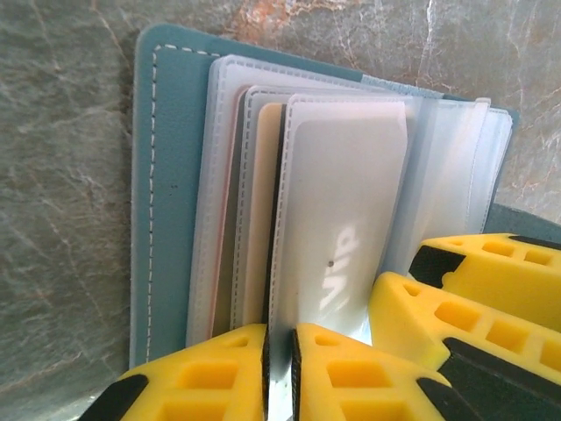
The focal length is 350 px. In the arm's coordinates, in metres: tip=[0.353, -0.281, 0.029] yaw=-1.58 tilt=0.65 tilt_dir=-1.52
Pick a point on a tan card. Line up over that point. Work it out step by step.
Tan card: at (264, 220)
Where the gripper would land: (279, 338)
Offset right in the picture ≈ -0.001 m
Offset up in the picture ≈ 0.035 m
Picture right, in the arm's axes = (cos(yaw), sin(yaw)) = (cos(-1.58), sin(-1.58)) = (-0.009, -1.000)
Picture up, in the arm's axes = (-sin(yaw), cos(yaw)) = (1.000, -0.009)
Move = offset right * picture right + offset up * picture up = -0.001 * (-0.009, -1.000) + 0.035 * (1.000, -0.009) = (0.035, 0.001) m
New position = tip + move = (0.353, -0.281) + (0.035, 0.001) = (0.388, -0.280) m
Length of the move = sqrt(0.035^2 + 0.001^2) = 0.035 m
Lined up already (within 0.02 m)? 0.035 >= 0.02, so no
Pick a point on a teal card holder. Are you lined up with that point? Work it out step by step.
Teal card holder: at (167, 175)
Where the gripper would land: (279, 338)
Offset right in the picture ≈ -0.020 m
Offset up in the picture ≈ 0.049 m
Picture right, in the arm's axes = (cos(yaw), sin(yaw)) = (cos(-1.58), sin(-1.58)) = (-0.009, -1.000)
Picture up, in the arm's axes = (-sin(yaw), cos(yaw)) = (1.000, -0.009)
Move = offset right * picture right + offset up * picture up = -0.020 * (-0.009, -1.000) + 0.049 * (1.000, -0.009) = (0.049, 0.020) m
New position = tip + move = (0.353, -0.281) + (0.049, 0.020) = (0.402, -0.261) m
Length of the move = sqrt(0.049^2 + 0.020^2) = 0.053 m
Lined up (within 0.02 m)? 0.053 >= 0.02, so no
